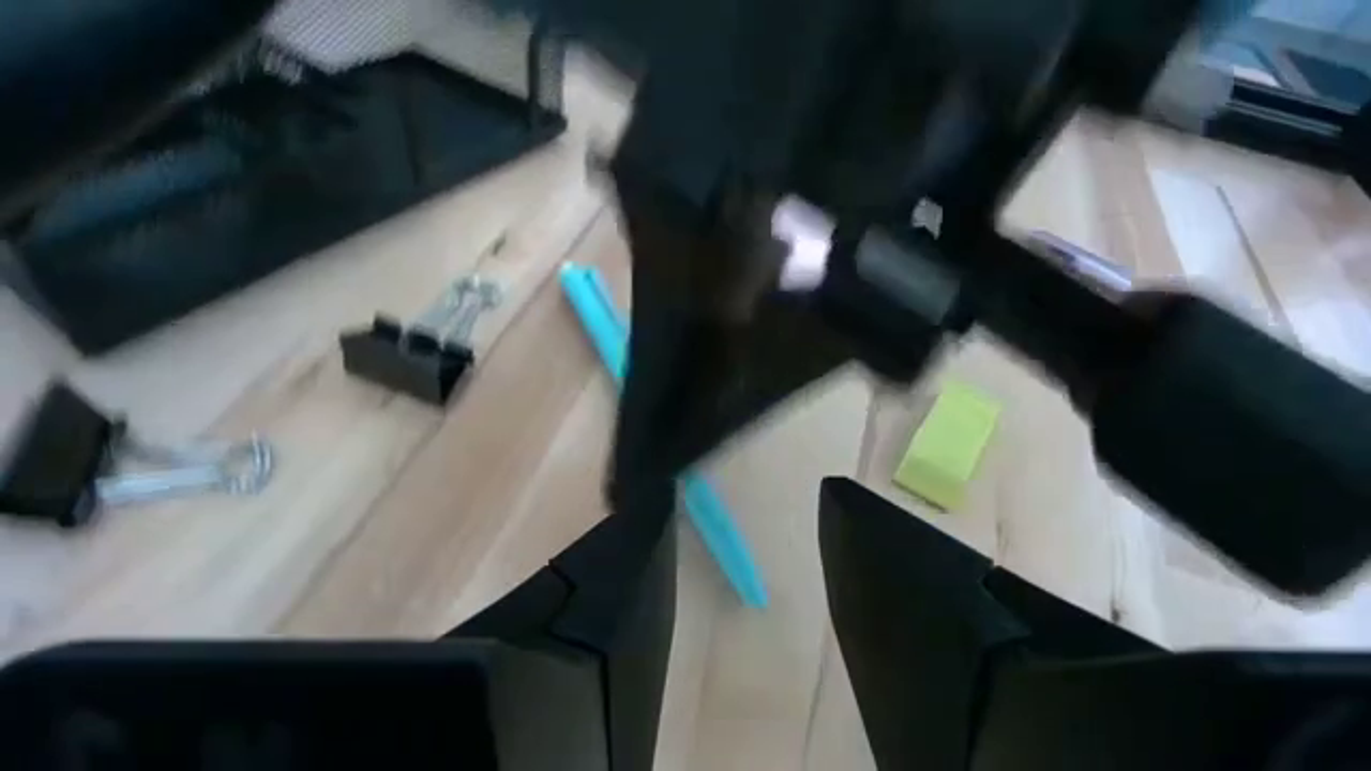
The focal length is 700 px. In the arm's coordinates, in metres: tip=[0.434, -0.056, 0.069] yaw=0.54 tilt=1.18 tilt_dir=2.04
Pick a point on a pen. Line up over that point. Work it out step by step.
Pen: at (722, 538)
Where the gripper would land: (678, 702)
Error right in the image ≈ 0.010 m
Error up in the image ≈ 0.043 m
Image right, in the arm's axes = (cos(yaw), sin(yaw)) = (cos(0.54), sin(0.54)) = (0.858, 0.514)
Image up, in the arm's axes = (-sin(yaw), cos(yaw)) = (-0.514, 0.858)
Move = error right * image right + error up * image up = 0.010 * (0.858, 0.514) + 0.043 * (-0.514, 0.858) = (-0.014, 0.042) m
New position = tip + move = (0.434, -0.056) + (-0.014, 0.042) = (0.420, -0.014) m
Length of the move = sqrt((-0.014)^2 + 0.042^2) = 0.044 m
Lined up to begin with (within 0.02 m)? 0.044 >= 0.02, so no
